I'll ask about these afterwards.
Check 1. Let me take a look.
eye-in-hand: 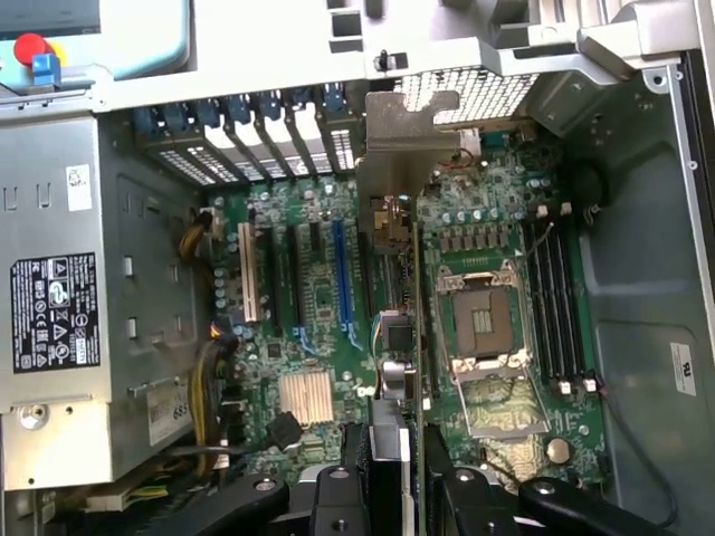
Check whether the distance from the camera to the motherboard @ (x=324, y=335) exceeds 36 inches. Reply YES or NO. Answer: NO
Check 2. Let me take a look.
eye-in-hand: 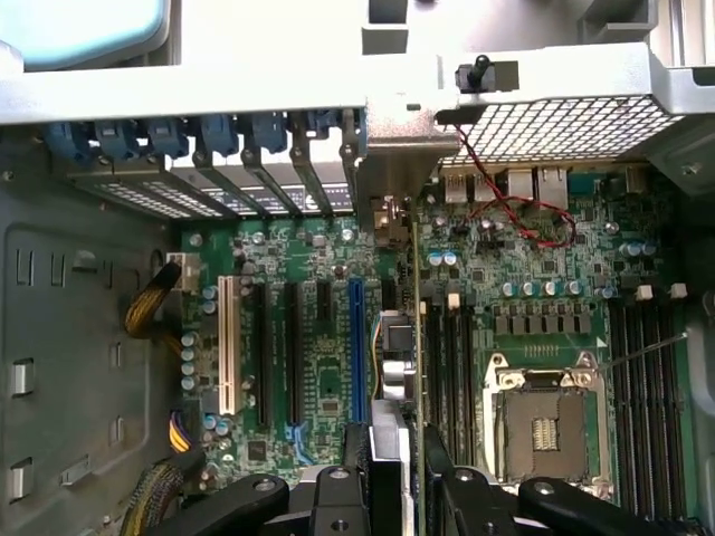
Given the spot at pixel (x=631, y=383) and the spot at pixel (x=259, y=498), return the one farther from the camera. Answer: The spot at pixel (x=631, y=383) is farther.
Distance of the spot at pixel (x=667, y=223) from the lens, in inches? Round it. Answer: I'd estimate 11 inches.
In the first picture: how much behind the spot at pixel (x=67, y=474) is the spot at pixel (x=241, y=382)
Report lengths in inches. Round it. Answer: Roughly 6 inches.
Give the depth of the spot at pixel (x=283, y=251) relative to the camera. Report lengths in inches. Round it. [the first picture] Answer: Around 15 inches.
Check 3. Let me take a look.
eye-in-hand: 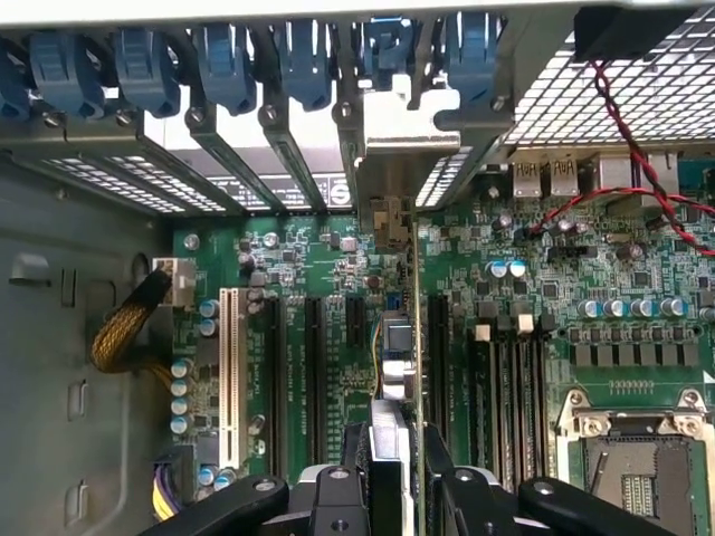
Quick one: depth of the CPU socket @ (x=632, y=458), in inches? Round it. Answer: It's 8 inches away.
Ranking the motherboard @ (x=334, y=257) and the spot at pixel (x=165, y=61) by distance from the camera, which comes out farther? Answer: Probably the motherboard @ (x=334, y=257).
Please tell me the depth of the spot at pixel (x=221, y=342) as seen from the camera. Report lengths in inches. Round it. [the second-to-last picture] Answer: I'd estimate 11 inches.
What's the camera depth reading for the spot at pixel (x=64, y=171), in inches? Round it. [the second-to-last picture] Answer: It's about 7 inches away.
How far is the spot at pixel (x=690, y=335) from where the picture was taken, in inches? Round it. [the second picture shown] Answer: That's 11 inches.
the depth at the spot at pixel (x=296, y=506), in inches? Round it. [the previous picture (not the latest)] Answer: Around 4 inches.
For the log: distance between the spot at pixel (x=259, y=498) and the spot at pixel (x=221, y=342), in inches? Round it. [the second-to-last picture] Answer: It's about 8 inches.
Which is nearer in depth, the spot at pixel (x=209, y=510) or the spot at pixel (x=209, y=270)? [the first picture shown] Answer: Closer: the spot at pixel (x=209, y=510)
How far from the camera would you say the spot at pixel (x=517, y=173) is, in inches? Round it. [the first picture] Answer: The spot at pixel (x=517, y=173) sits about 15 inches away.
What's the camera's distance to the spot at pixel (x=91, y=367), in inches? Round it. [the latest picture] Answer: It's 7 inches away.
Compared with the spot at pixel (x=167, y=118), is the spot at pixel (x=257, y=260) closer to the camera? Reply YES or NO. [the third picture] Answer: NO
